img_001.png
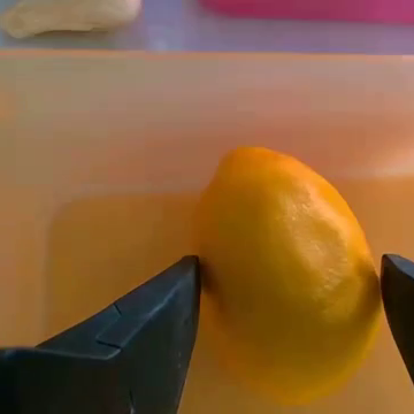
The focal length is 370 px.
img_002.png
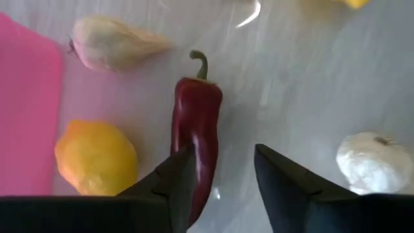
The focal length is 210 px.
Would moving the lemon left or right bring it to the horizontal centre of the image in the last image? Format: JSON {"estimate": "right"}
